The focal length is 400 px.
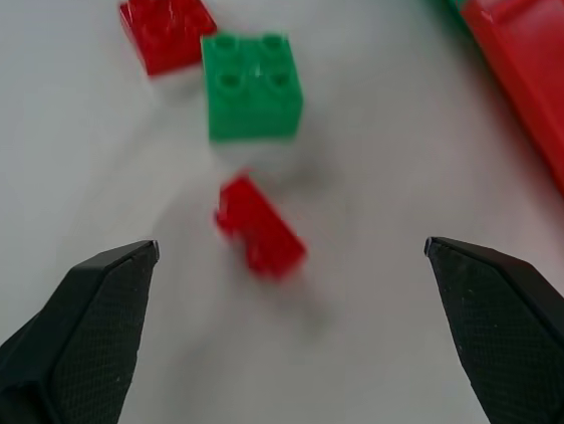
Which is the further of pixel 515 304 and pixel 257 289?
pixel 257 289

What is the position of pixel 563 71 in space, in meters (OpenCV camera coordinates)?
(0.096, -0.048, 0.137)

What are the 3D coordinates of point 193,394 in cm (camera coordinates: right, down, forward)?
(-2.3, 4.6, 9.9)

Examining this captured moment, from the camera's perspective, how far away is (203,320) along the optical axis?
0.375ft

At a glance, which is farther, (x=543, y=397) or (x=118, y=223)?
(x=118, y=223)

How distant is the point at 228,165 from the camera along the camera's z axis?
0.467 feet

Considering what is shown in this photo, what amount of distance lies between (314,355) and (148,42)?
12.5 centimetres

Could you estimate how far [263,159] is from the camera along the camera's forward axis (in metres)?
0.145

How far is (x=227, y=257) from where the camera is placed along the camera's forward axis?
0.126m

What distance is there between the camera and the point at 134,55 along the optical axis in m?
0.159

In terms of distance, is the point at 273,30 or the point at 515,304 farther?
the point at 273,30

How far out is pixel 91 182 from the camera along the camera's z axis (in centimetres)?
13.4

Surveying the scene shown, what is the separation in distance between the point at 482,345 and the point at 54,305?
0.080 m

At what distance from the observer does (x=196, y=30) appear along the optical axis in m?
0.153

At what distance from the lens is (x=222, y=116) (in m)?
0.133

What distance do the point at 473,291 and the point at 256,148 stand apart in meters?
0.090

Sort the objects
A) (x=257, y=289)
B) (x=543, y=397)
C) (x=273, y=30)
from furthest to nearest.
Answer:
(x=273, y=30), (x=257, y=289), (x=543, y=397)

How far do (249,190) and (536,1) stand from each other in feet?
0.399

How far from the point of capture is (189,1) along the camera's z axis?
15.7 cm

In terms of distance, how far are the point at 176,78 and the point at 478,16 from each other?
0.389 ft

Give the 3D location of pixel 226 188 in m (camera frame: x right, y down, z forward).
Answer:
(-0.018, -0.008, 0.129)

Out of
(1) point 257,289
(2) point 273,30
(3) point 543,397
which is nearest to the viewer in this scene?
(3) point 543,397

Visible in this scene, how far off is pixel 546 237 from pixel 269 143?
0.107 metres
